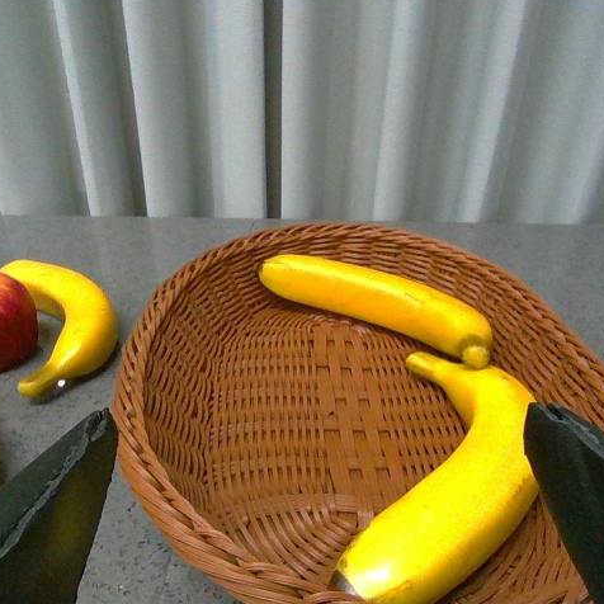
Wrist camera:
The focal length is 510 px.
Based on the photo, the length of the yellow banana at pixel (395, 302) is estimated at 18 cm.
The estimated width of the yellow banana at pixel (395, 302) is 4 cm.
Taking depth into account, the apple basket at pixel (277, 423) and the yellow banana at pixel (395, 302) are 13 cm apart.
